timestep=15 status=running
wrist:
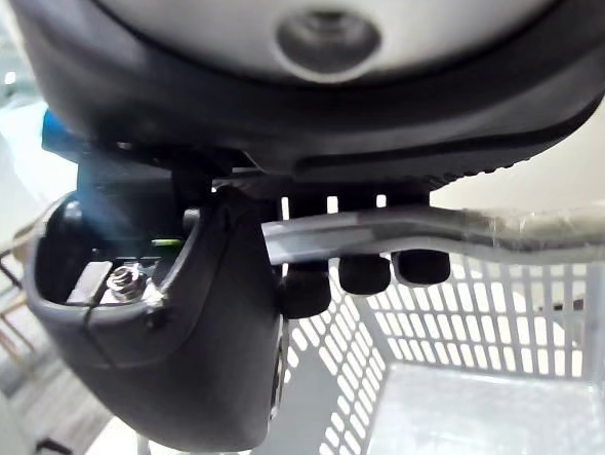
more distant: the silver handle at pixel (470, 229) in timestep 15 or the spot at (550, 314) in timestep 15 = The spot at (550, 314) in timestep 15.
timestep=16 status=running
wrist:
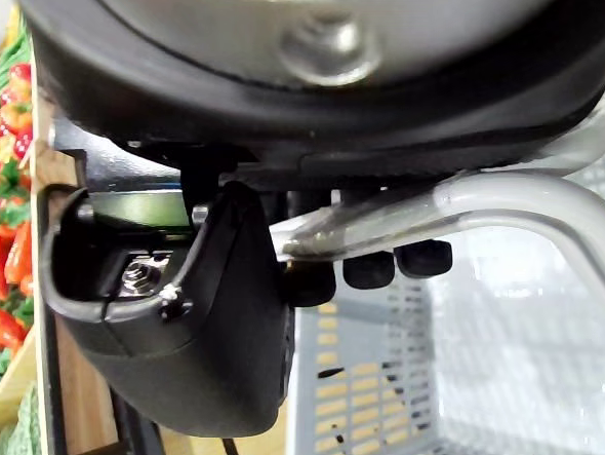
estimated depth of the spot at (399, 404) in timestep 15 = 30.5 centimeters.
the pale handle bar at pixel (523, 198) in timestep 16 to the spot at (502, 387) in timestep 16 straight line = 28.6 centimeters.
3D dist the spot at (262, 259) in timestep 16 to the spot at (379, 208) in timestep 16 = 3.3 centimeters.
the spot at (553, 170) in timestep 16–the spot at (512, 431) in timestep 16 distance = 29.2 centimeters.
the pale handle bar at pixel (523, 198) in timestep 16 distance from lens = 6.1 centimeters.
